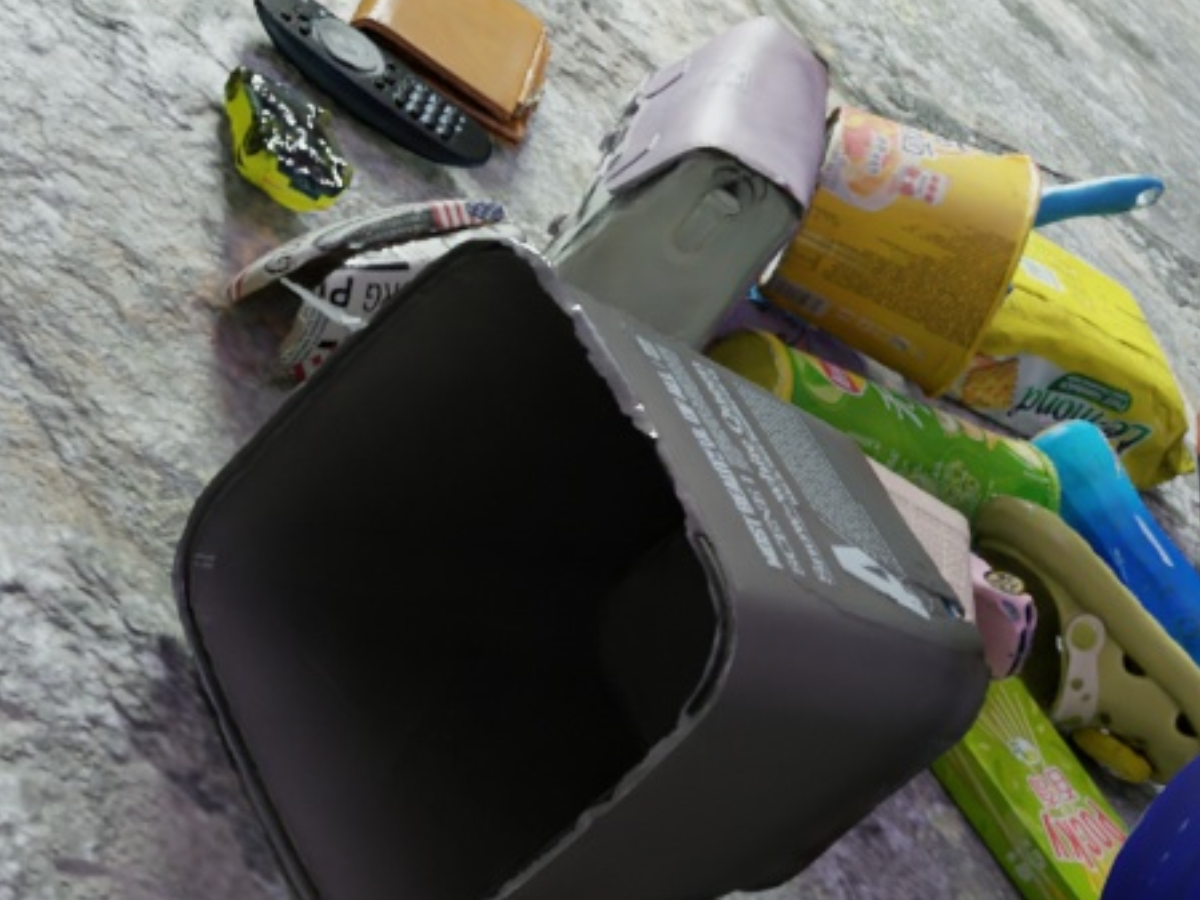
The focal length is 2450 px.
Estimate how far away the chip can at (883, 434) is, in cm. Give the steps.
Edges: (708, 355), (1058, 502)
Real span across the line of sight ≈ 19.4 cm
Span in the image = sqrt((1058 - 708)^2 + (502 - 355)^2) = 380 px
Distance from the camera = focal length * real span / span in the image = 2450 * 19.4 / 380 = 125.1 cm
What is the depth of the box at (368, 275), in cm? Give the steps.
Edges: (275, 376), (501, 205)
Real span across the line of sight ≈ 12.2 cm
Span in the image = sqrt((501 - 275)^2 + (376 - 205)^2) = 283 px
Distance from the camera = focal length * real span / span in the image = 2450 * 12.2 / 283 = 105.6 cm
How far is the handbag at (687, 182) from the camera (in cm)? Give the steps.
Edges: (789, 26), (626, 314)
Real span across the line of sight ≈ 16.5 cm
Span in the image = sqrt((789 - 626)^2 + (314 - 26)^2) = 331 px
Distance from the camera = focal length * real span / span in the image = 2450 * 16.5 / 331 = 122.1 cm
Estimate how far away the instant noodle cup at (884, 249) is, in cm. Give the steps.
Edges: (1022, 155), (928, 393)
Real span across the line of sight ≈ 13.4 cm
Span in the image = sqrt((1022 - 928)^2 + (393 - 155)^2) = 256 px
Distance from the camera = focal length * real span / span in the image = 2450 * 13.4 / 256 = 128.2 cm
